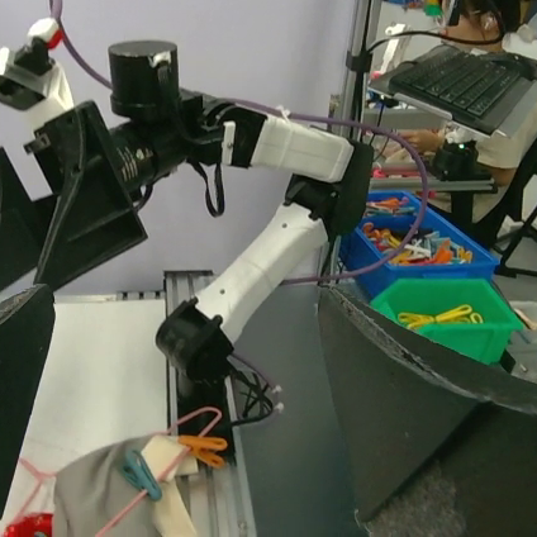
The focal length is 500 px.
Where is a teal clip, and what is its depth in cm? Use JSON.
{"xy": [134, 470], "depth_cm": 52.7}
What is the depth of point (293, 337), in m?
0.793
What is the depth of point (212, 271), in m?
0.942
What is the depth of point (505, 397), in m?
0.070
